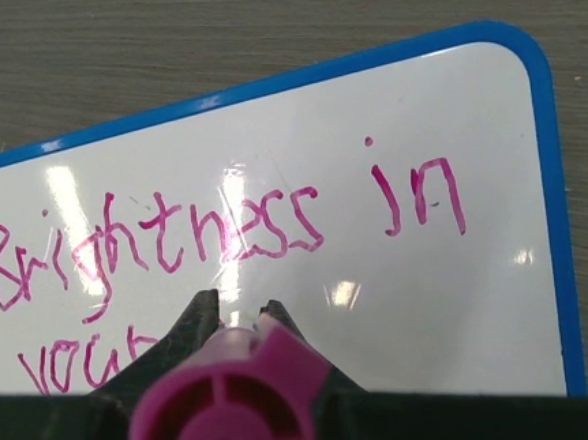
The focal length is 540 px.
Camera-to-point <38, 267> range (centimetres)?

21.8 cm

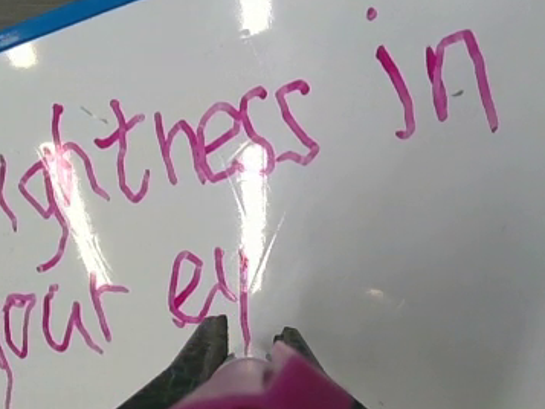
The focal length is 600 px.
Camera-to-point <252, 226> range (centimetres)?

18.0 cm

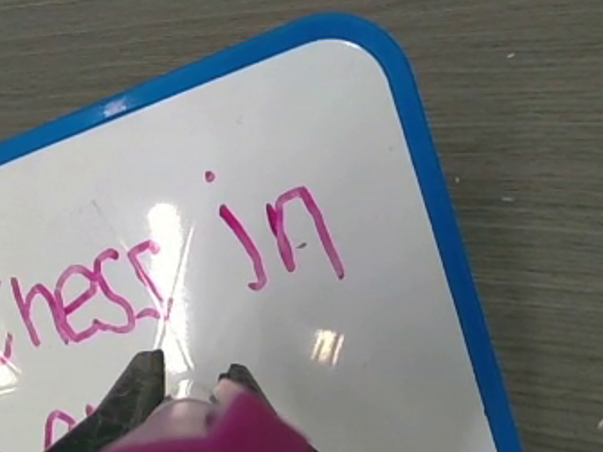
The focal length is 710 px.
Camera-to-point <270, 236> range (centimetres)?

18.5 cm

